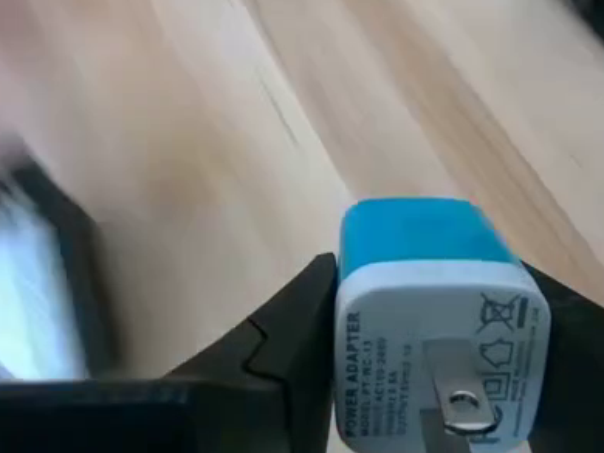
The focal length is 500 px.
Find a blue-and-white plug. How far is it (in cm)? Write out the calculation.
Location: (440, 301)
Endpoints: (335, 328), (549, 328)
Size in pixels = 549 - 335 = 214 px
True size ~ 3.2 cm
Distance = focal length * true size / size in pixels = 500 * 3.2 / 214 = 7.5 cm
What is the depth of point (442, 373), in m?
0.068
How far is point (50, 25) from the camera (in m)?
0.276
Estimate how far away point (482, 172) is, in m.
0.234
